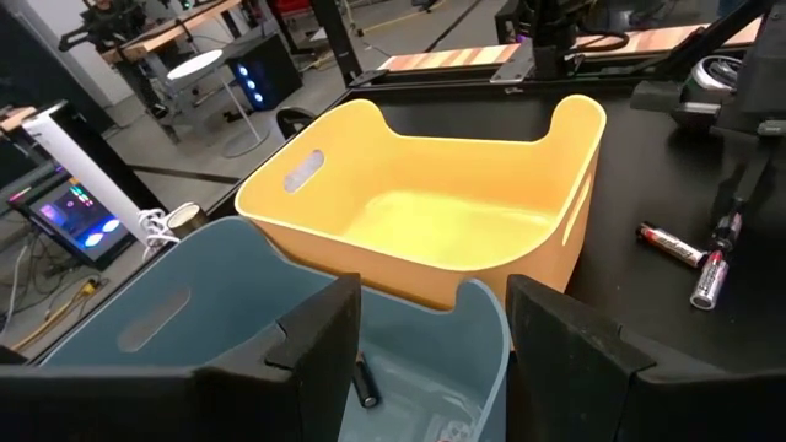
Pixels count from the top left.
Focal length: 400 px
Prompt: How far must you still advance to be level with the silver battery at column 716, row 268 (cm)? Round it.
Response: That'd be 16 centimeters.

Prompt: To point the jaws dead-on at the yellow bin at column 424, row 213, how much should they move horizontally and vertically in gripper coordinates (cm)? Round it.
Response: Aligning the claw with the yellow bin at column 424, row 213 in the tool frame takes 2 centimeters right and 8 centimeters down.

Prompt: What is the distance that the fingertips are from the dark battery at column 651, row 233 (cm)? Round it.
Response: It's 29 centimeters.

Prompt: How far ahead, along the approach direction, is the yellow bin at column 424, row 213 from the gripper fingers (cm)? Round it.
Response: That'd be 32 centimeters.

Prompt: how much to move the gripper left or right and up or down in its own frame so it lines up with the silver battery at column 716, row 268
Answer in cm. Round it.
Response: The gripper should go 22 centimeters right and 7 centimeters down.

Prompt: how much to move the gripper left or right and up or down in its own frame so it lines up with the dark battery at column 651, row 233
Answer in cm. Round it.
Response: To center the dark battery at column 651, row 233 on the tool axis, the gripper moves 19 centimeters right and 6 centimeters down.

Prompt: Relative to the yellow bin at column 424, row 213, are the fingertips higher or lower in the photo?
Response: In the photo, the fingertips appear lower than the yellow bin at column 424, row 213.

